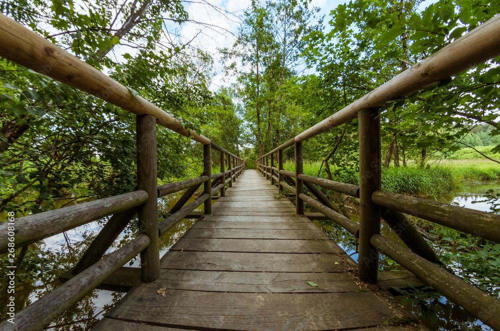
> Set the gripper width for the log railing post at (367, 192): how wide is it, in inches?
It's about 4.4 in across.
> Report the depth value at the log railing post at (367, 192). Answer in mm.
1197 mm, roughly.
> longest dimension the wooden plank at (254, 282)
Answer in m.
It's about 1.250 m long.
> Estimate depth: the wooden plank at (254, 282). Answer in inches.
Roughly 49.6 in from the viewpoint.
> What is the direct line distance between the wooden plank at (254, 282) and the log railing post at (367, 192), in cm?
It's about 83.2 cm.
